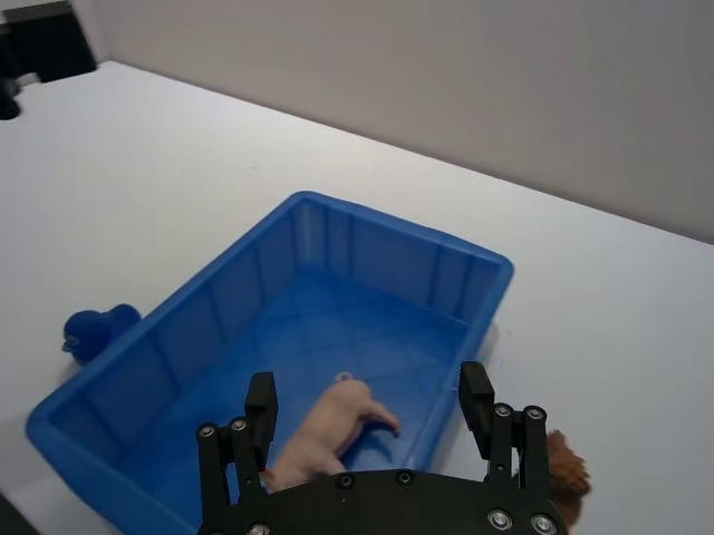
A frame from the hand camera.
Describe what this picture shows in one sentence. A black robot gripper is over a blue plastic bin holding a toy pig, with a small blue toy and a shaggy brown object on the white table on either side of the bin.
what's the real distance the pink doll at (324, 428) to point (113, 434)
Give it in inches. Number only. 4.8
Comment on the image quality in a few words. Slightly soft and a bit dim
Say how far point (710, 376) is from point (206, 489). Give it in inches. Number only. 14.2
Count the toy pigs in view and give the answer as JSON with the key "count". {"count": 1}
What is the depth value of point (667, 415) in inches? Number only. 11.7
Which lies at a shorter distance from the camera: point (710, 376) or the pink doll at (324, 428)? pink doll at (324, 428)
